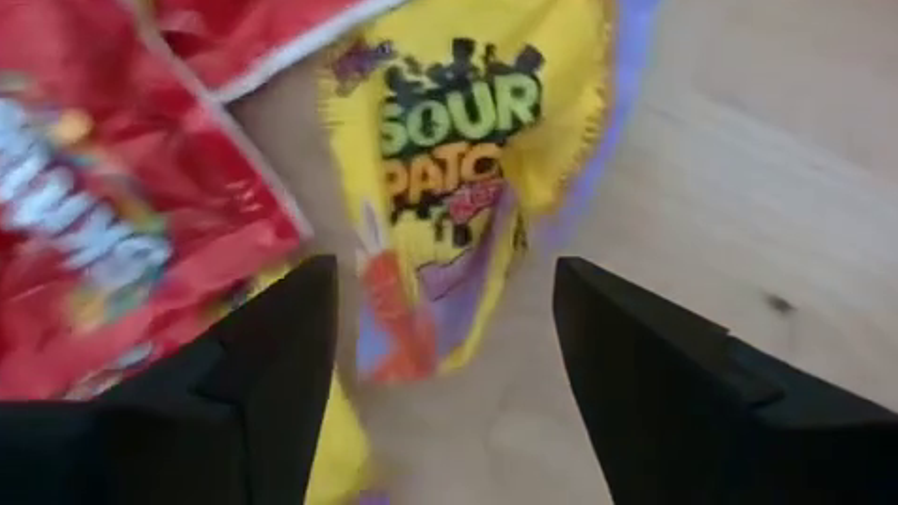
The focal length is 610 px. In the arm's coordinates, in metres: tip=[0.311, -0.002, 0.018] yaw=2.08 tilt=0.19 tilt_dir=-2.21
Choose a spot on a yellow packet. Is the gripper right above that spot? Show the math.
Yellow packet: at (475, 176)
Going straight down, the gripper lands at: (452, 254)
Gap right in the image ≈ 0.004 m
Gap up in the image ≈ 0.015 m
Image right, in the arm's axes = (cos(yaw), sin(yaw)) = (cos(2.08), sin(2.08)) = (-0.487, 0.873)
Image up, in the arm's axes = (-sin(yaw), cos(yaw)) = (-0.873, -0.487)
Move = gap right · image right + gap up · image up = 0.004 · (-0.487, 0.873) + 0.015 · (-0.873, -0.487) = (-0.015, -0.004) m
Goal = tip + move = (0.311, -0.002) + (-0.015, -0.004) = (0.296, -0.006) m
Distance to move = √((-0.015)² + (-0.004)²) = 0.016 m
Lined up (within 0.02 m)? 0.016 < 0.02, so yes
